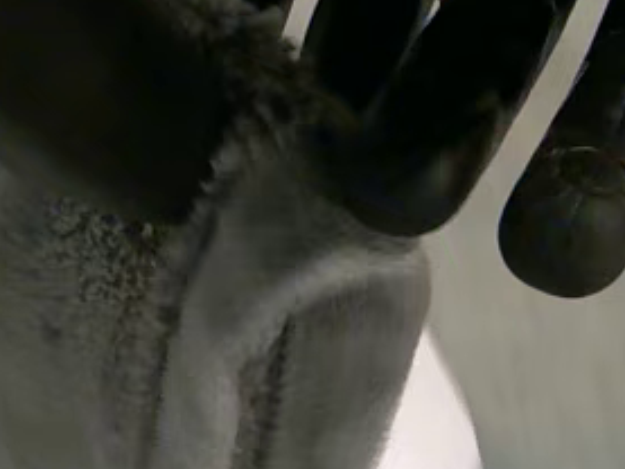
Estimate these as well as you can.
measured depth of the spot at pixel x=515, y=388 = 26.6 in
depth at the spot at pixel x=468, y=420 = 27.2 in
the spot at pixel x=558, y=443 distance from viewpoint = 26.6 in
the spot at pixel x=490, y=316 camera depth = 26.4 in
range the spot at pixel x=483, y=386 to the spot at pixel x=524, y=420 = 1.6 in
